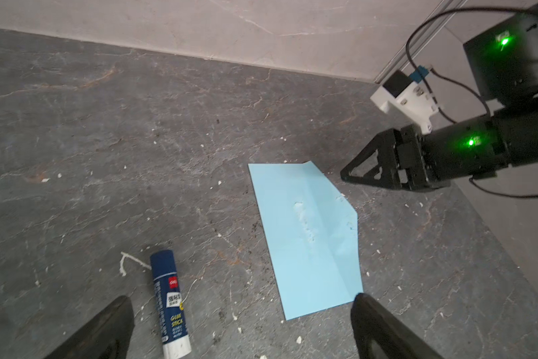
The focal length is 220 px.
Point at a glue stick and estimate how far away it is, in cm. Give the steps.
Position in the image: (175, 338)
Edges: (157, 307), (182, 304)
Span in pixels = √((182 − 157)² + (307 − 304)²) = 25 px
Real span ≈ 2.4 cm
Depth = focal length × real span / span in pixels = 220 × 2.4 / 25 = 21.1 cm
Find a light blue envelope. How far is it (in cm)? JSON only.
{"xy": [309, 216], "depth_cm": 36.7}
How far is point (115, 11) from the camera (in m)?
0.40
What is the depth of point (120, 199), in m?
0.29
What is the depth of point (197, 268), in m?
0.28
